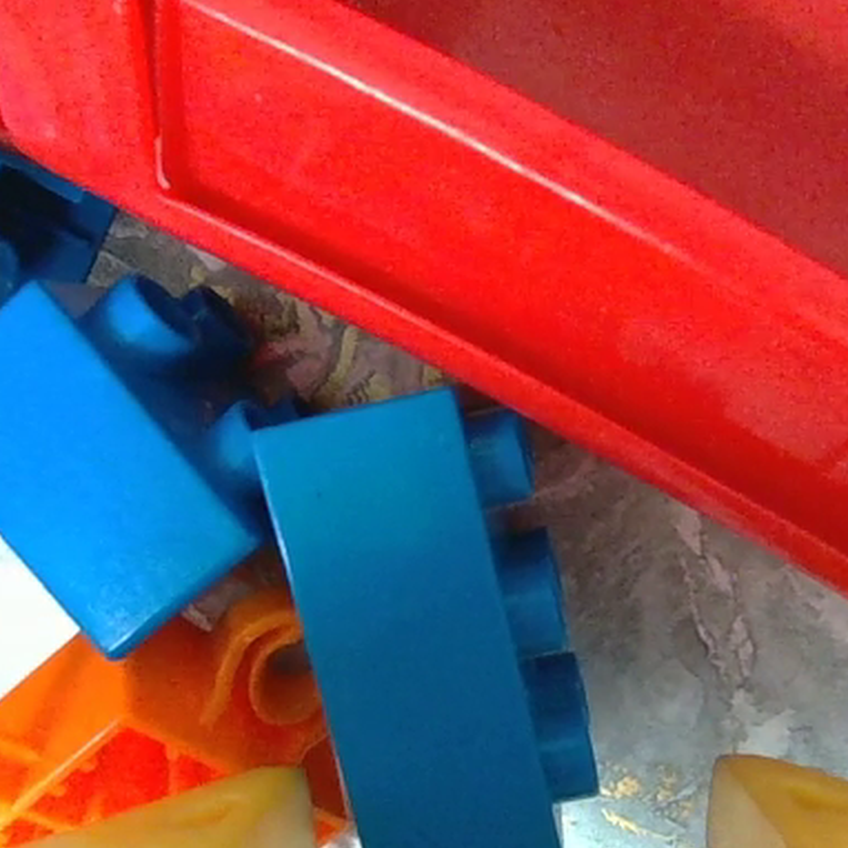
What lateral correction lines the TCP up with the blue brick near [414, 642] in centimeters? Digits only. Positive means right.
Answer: -0.9
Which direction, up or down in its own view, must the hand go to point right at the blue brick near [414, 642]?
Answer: up
